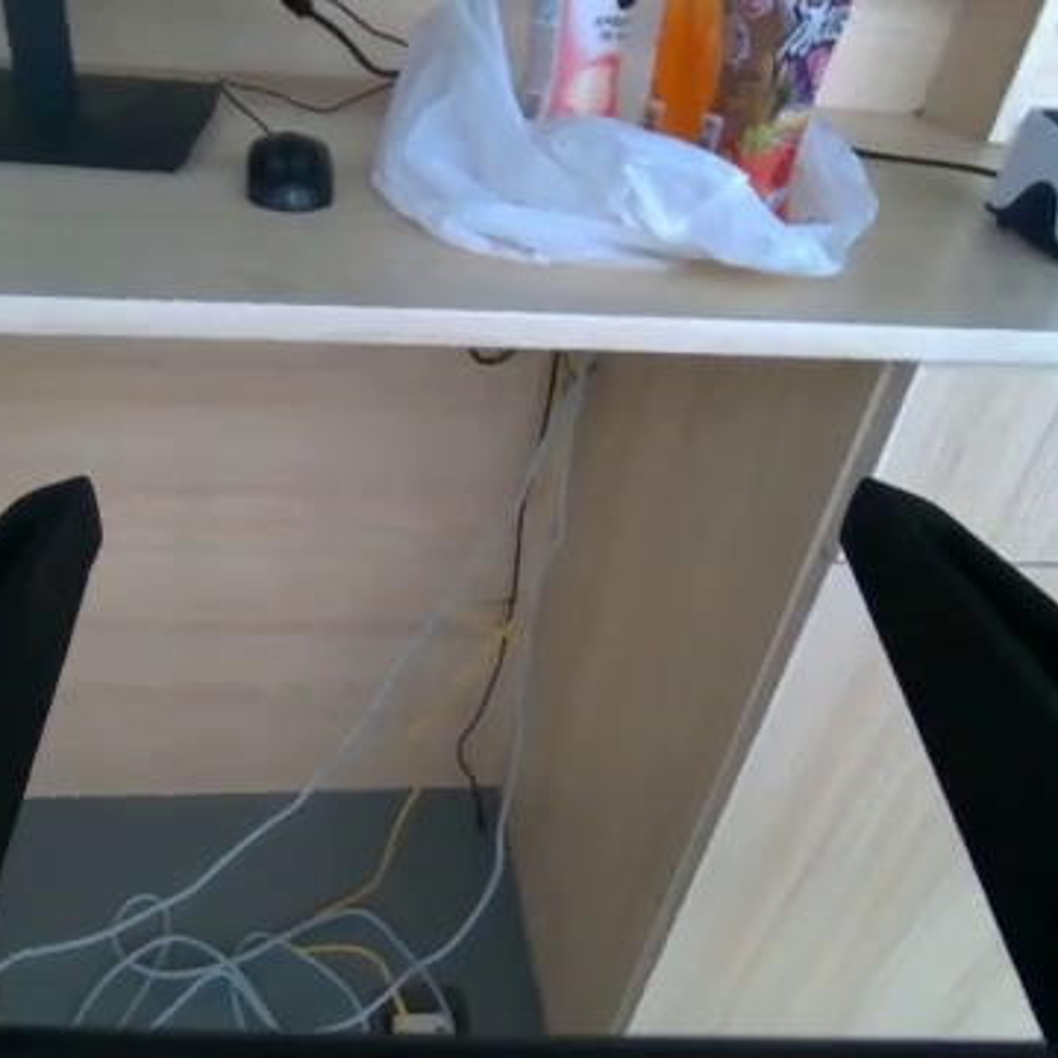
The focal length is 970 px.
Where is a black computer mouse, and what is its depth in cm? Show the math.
Pixel: (286, 166)
Edges: (248, 171), (330, 171)
Apparent span = 330 - 248 = 82 px
Physical span: about 4.8 cm
Depth = focal length * physical span / apparent span = 970 * 4.8 / 82 = 56.8 cm
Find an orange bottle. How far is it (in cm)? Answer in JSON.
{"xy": [680, 60], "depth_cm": 60.2}
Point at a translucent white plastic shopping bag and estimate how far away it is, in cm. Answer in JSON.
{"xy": [574, 189], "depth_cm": 50.0}
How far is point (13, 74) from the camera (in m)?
0.70
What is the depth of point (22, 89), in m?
0.66
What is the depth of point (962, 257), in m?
0.59
